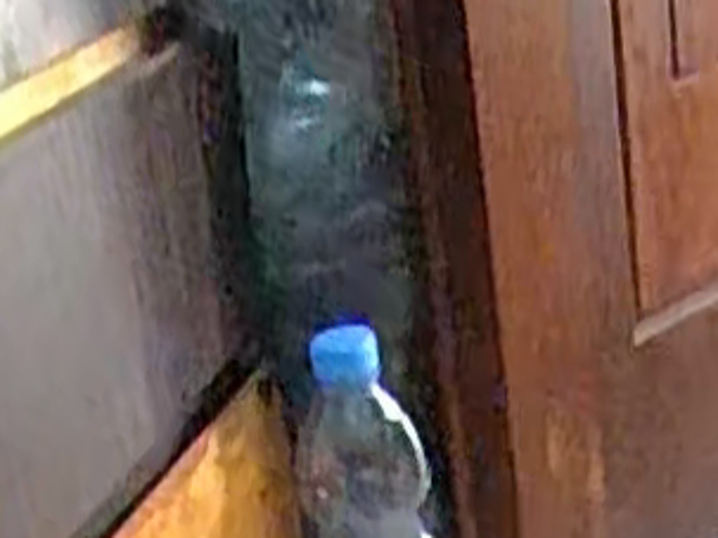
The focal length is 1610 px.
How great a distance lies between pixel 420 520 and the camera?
803 millimetres

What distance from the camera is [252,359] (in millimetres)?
785

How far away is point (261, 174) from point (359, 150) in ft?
0.168

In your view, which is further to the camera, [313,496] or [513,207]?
[513,207]

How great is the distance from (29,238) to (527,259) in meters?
0.498

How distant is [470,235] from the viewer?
2.590ft

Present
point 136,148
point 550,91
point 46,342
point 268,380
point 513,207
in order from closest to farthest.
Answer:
1. point 46,342
2. point 136,148
3. point 268,380
4. point 550,91
5. point 513,207

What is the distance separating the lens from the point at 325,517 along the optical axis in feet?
2.624

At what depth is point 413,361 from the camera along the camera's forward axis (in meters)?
0.850

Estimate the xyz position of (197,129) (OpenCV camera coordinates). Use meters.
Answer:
(-0.074, -0.064, 0.752)

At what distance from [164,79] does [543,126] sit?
28.3 cm

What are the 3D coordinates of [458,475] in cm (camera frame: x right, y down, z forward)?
(5.5, 11.3, 88.2)

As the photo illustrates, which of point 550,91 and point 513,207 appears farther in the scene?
point 513,207

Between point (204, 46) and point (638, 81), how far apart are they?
0.253 metres

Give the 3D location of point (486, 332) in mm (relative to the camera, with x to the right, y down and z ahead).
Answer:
(67, 33, 836)

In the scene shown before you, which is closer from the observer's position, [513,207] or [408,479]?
[408,479]

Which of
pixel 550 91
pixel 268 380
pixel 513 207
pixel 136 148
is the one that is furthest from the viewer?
pixel 513 207

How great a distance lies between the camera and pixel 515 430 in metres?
0.874

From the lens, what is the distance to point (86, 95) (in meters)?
0.673

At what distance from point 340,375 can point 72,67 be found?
0.201 m

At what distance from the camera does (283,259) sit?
0.775 m

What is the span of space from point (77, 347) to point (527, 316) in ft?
1.581

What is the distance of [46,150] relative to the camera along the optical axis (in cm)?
62.2
